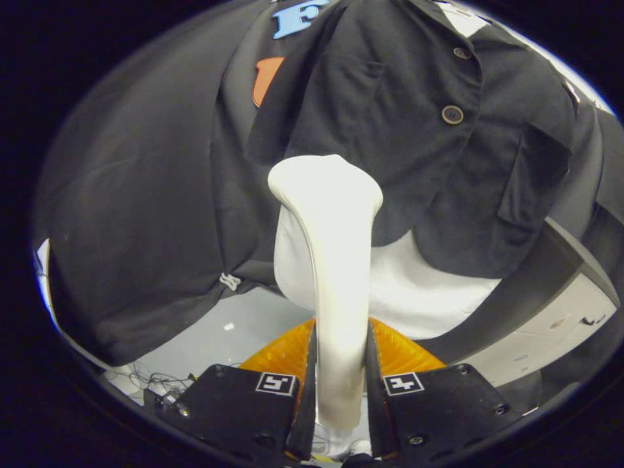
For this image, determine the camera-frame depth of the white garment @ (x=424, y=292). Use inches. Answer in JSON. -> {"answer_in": 10.1}
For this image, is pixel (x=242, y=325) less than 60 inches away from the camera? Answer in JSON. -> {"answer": true}
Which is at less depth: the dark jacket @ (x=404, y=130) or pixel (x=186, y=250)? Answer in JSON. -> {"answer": "dark jacket @ (x=404, y=130)"}
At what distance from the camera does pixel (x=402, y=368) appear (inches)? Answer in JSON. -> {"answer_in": 2.8}
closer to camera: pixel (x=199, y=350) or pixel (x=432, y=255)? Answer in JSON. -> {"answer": "pixel (x=432, y=255)"}
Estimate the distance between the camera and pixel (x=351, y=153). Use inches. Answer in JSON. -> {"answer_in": 8.6}
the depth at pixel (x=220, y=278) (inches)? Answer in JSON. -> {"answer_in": 49.8}
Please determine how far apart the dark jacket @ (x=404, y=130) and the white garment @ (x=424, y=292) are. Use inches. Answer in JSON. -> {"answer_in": 9.7}
